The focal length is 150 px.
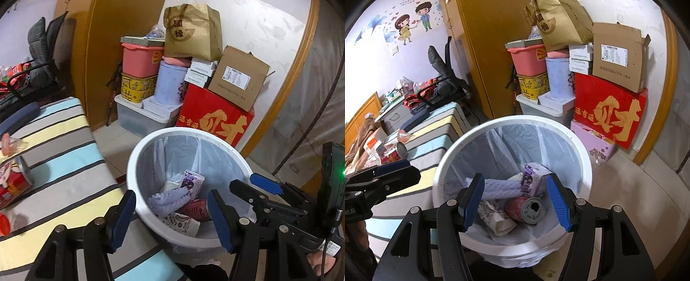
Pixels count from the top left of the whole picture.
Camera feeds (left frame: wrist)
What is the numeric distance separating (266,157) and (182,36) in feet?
3.633

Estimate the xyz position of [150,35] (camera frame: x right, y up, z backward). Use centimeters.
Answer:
(-13.7, 69.3, -76.1)

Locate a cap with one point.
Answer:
[1, 223]

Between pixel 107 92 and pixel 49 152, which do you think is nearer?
pixel 49 152

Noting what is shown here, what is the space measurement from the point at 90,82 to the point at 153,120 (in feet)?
1.460

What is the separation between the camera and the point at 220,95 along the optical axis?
678 mm

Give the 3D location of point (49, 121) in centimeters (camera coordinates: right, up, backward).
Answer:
(-27.8, 5.3, -24.0)

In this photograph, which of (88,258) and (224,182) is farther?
(224,182)

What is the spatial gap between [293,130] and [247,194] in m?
1.139

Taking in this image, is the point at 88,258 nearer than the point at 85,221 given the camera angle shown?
Yes

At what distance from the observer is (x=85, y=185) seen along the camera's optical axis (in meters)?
0.171

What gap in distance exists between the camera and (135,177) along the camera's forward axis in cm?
19.2

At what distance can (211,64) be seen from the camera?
2.038ft

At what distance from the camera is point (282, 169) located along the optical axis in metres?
1.007

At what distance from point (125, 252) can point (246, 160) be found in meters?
1.221

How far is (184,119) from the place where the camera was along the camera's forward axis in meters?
0.873

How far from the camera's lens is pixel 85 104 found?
760 mm

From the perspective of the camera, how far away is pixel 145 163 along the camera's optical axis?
0.260 m
